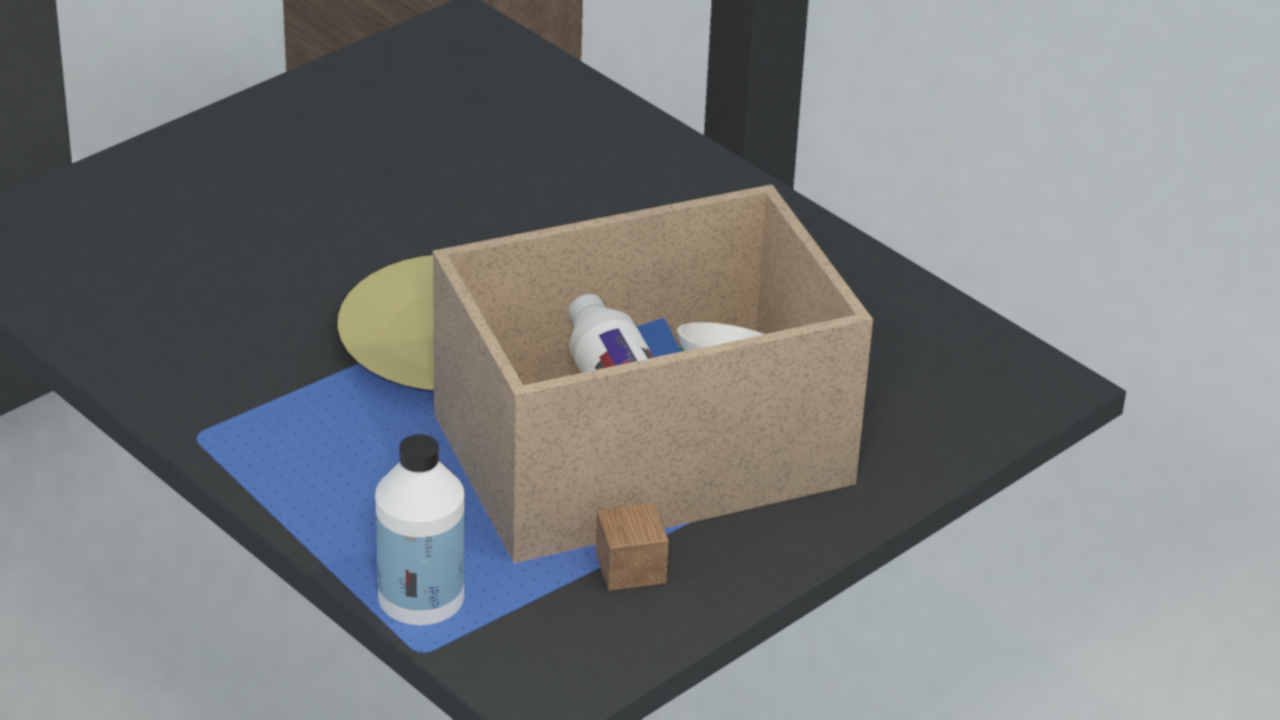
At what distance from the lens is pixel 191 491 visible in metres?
2.428

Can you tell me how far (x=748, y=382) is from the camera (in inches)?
91.79

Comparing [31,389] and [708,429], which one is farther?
[31,389]

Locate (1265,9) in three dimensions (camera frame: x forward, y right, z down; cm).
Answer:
(478.4, 101.2, -56.7)

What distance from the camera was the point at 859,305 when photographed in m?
2.356

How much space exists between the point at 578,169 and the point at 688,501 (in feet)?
1.706

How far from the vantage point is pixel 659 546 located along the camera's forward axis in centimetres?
231.2

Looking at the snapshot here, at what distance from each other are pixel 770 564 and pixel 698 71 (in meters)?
2.294

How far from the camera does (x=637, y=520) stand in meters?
2.327

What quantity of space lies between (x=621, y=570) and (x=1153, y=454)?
169.2 centimetres

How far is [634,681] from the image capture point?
2250 mm

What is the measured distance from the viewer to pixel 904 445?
2488mm

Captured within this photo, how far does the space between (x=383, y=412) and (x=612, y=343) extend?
0.819 feet

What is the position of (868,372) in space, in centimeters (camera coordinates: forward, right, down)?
(256.6, 19.8, 1.1)

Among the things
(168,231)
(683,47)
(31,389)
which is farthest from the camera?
(683,47)

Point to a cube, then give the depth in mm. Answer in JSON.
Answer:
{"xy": [631, 546], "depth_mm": 2305}

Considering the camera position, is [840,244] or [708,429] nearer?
[708,429]

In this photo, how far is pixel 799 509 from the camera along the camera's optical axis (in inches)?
95.17
